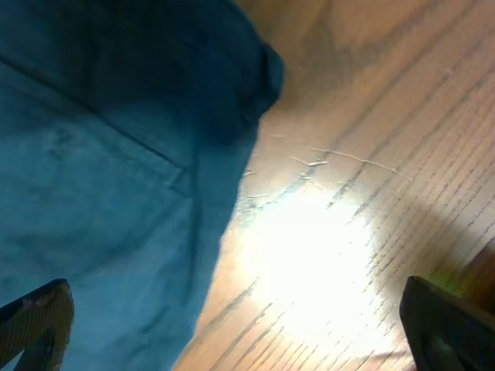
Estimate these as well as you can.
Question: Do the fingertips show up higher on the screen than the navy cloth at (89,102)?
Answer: No.

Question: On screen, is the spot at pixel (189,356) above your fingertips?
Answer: No.

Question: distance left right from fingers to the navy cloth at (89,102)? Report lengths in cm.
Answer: 8.2 cm to the left, more or less.

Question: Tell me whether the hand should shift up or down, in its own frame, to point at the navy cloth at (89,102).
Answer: Shift up.

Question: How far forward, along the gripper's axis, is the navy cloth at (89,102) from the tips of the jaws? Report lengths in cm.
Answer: 11.6 cm or so.

